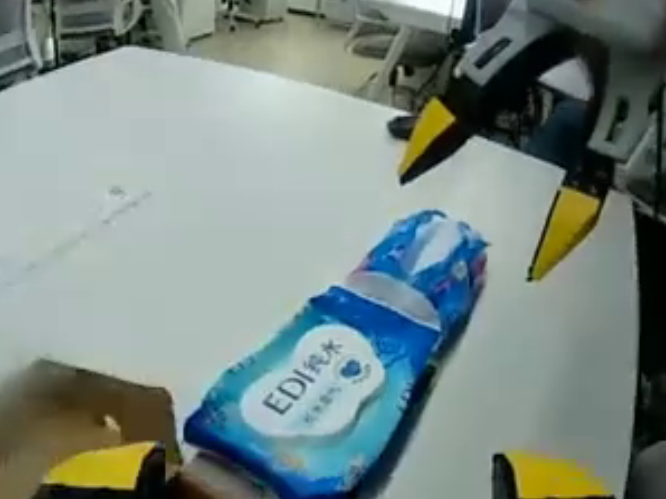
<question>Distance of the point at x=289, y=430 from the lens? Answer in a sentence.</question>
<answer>Seen from the camera, the point at x=289, y=430 lies at a depth of 279 millimetres.</answer>
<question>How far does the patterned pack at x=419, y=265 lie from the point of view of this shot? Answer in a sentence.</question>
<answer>The depth of the patterned pack at x=419, y=265 is 392 millimetres.</answer>
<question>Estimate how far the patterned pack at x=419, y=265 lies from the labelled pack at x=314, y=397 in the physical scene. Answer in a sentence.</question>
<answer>The patterned pack at x=419, y=265 lies at a distance from the labelled pack at x=314, y=397 of about 150 millimetres.</answer>
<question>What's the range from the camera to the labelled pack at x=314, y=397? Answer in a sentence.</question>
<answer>The labelled pack at x=314, y=397 has a depth from the camera of 299 millimetres.</answer>
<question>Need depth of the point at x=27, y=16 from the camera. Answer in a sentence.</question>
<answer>The distance from the camera to the point at x=27, y=16 is 1870 millimetres.</answer>
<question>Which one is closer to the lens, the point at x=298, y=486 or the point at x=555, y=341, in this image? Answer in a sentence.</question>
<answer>The point at x=298, y=486 and the point at x=555, y=341 differ in depth, and the closer of them is the point at x=298, y=486.</answer>
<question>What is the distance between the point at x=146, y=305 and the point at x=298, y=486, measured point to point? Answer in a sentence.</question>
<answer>The actual distance between the point at x=146, y=305 and the point at x=298, y=486 is close to 228 millimetres.</answer>
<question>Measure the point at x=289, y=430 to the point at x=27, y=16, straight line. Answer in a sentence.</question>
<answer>The segment joining the point at x=289, y=430 and the point at x=27, y=16 has a length of 2600 millimetres.</answer>
